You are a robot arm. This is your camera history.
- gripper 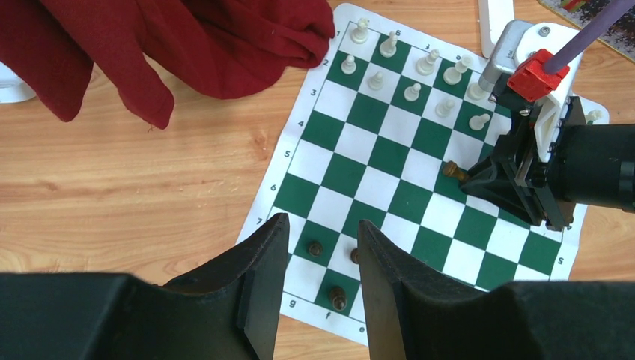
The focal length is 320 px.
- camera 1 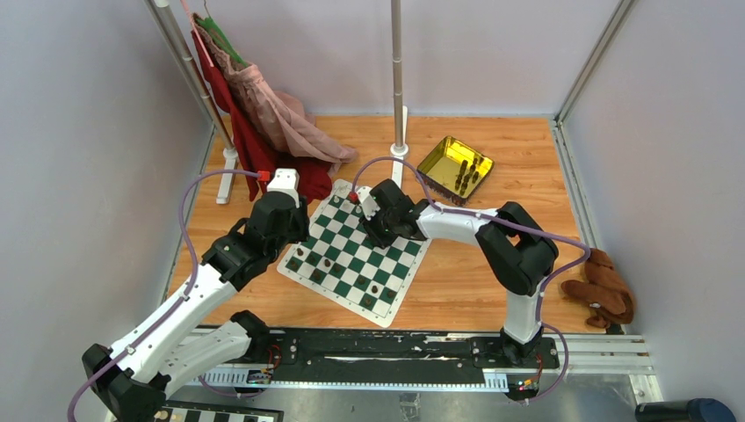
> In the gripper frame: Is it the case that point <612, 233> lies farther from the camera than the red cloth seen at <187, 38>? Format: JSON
{"estimate": true}
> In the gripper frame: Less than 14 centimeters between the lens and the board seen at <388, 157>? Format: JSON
{"estimate": false}
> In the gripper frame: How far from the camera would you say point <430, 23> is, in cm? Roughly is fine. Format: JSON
{"estimate_cm": 36}
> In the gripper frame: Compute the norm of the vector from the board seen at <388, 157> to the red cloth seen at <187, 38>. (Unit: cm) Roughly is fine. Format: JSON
{"estimate_cm": 21}
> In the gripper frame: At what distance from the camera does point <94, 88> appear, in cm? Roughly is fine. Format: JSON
{"estimate_cm": 33}
